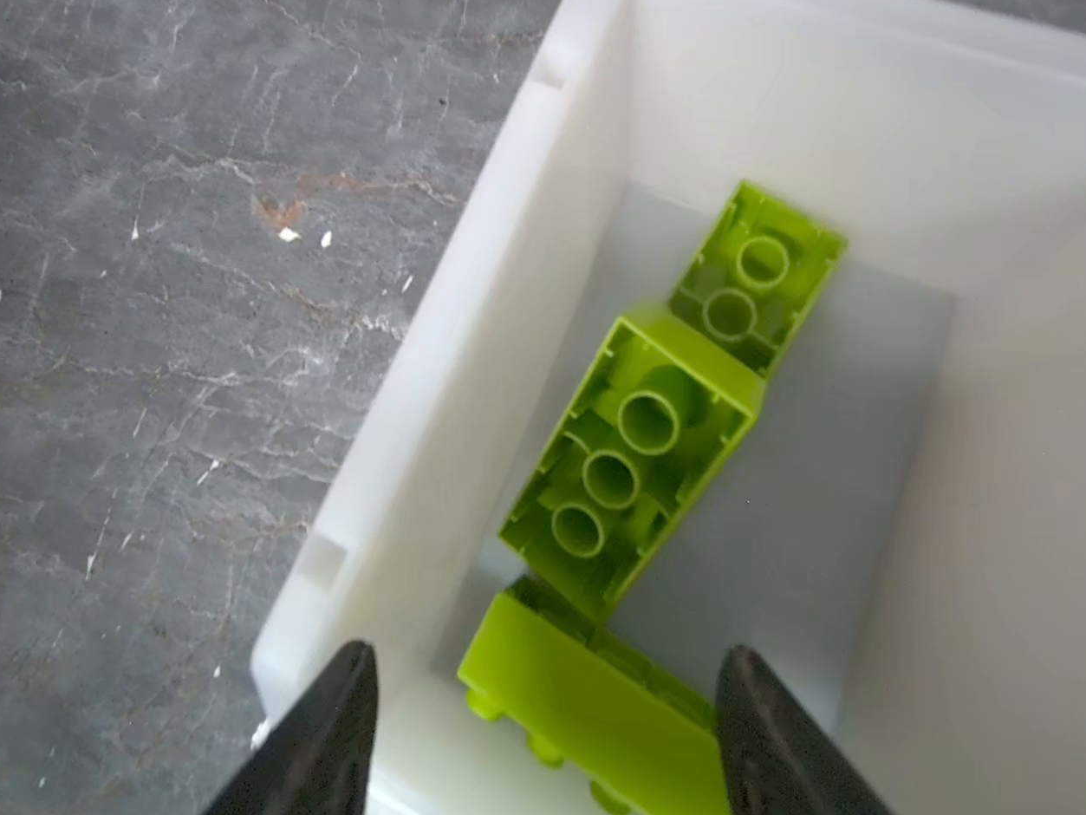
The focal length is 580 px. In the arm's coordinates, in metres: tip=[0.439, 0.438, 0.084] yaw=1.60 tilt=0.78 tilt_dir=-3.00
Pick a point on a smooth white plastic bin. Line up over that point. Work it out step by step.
Smooth white plastic bin: at (880, 114)
Where the gripper would land: (565, 637)
Offset right in the image: about 0.068 m
Offset up in the image: about 0.094 m
Image right, in the arm's axes = (cos(yaw), sin(yaw)) = (cos(1.60), sin(1.60)) = (-0.029, 1.000)
Image up, in the arm's axes = (-sin(yaw), cos(yaw)) = (-1.000, -0.029)
Move = offset right * image right + offset up * image up = 0.068 * (-0.029, 1.000) + 0.094 * (-1.000, -0.029) = (-0.096, 0.065) m
New position = tip + move = (0.439, 0.438) + (-0.096, 0.065) = (0.343, 0.503) m
Distance to move = sqrt((-0.096)^2 + 0.065^2) = 0.116 m
Lined up before the move (within 0.02 m)? 0.116 >= 0.02, so no
